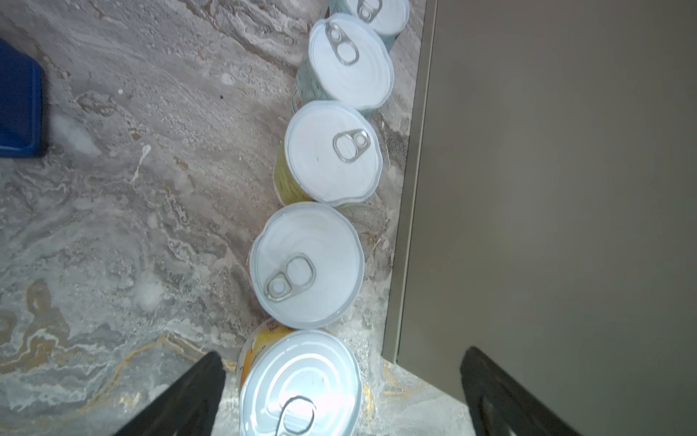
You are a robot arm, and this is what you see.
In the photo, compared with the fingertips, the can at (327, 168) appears higher.
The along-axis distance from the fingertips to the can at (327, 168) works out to 4.3 in.
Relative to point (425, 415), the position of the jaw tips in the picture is higher.
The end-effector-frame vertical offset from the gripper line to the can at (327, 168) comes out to 1.7 in up.
